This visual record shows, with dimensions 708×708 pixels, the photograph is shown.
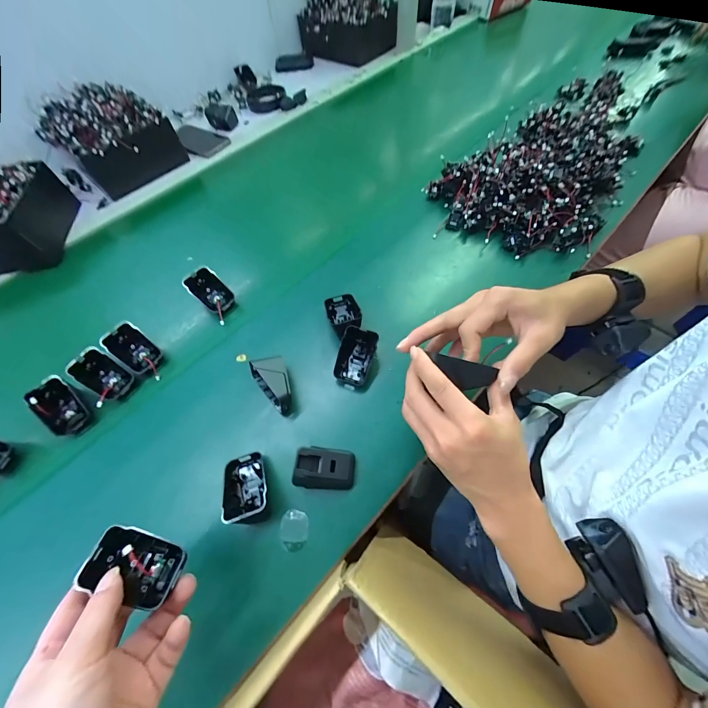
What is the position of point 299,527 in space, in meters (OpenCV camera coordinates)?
(-0.057, 0.182, 0.317)

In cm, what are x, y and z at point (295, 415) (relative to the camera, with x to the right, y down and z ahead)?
(-7.4, 7.7, 38.0)

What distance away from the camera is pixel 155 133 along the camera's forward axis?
0.588 meters

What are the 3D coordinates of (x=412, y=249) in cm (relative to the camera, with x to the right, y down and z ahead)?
(9.2, -16.4, 47.1)

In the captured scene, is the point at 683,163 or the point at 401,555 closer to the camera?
the point at 401,555

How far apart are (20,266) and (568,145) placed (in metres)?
0.941

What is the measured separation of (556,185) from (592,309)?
263mm

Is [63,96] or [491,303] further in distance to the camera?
[63,96]

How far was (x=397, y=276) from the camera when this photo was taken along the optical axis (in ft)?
1.515

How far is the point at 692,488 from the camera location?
20.3cm

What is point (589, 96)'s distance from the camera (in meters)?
0.665

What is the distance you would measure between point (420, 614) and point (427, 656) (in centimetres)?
3.3

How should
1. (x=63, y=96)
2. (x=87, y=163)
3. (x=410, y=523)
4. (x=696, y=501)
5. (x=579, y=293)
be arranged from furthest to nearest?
(x=63, y=96), (x=87, y=163), (x=410, y=523), (x=579, y=293), (x=696, y=501)

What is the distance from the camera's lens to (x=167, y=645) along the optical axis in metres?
0.216

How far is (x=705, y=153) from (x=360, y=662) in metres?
1.021

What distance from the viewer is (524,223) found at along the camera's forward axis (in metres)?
0.483

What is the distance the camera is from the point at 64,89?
623mm

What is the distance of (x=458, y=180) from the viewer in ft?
1.640

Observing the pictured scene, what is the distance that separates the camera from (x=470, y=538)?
0.403 meters

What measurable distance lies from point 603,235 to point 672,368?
301 mm

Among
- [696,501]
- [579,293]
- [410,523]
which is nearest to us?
[696,501]

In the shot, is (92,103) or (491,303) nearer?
(491,303)

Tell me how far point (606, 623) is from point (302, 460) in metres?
0.280
